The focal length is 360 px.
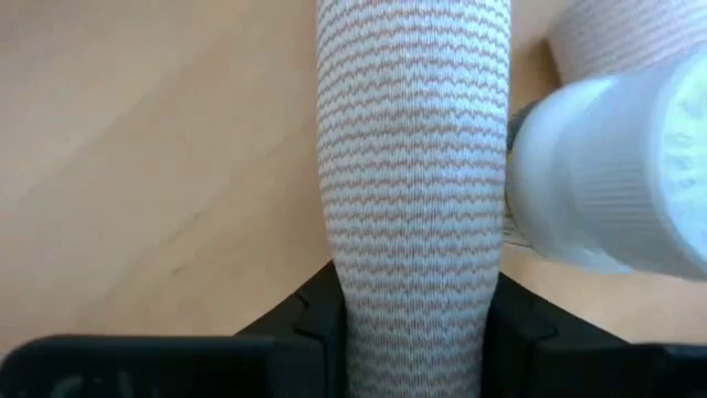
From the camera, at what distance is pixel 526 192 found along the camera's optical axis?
3.80 inches

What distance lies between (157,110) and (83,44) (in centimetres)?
3.7

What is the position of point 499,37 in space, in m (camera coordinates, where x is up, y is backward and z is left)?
(0.037, -0.079, -0.032)

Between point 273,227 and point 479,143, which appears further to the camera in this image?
point 273,227

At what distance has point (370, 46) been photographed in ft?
0.24

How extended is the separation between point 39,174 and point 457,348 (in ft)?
0.55

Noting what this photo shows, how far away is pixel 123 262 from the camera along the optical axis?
0.475 feet

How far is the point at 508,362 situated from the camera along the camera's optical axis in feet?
0.20

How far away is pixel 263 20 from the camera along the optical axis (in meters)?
0.15

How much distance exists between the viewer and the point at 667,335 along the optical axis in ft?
0.59

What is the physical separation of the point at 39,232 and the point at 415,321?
15.5cm

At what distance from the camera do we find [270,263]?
0.15 meters

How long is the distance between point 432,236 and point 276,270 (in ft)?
0.33

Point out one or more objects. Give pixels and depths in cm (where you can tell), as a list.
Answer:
- upright white bottle (619, 166)
- white gauze roll (414, 166): 7.0 cm

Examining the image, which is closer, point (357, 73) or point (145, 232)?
point (357, 73)

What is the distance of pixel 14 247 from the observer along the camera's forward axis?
13.9 cm

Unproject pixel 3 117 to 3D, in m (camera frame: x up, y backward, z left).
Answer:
(0.033, -0.138, 0.137)

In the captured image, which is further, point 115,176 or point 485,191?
point 115,176
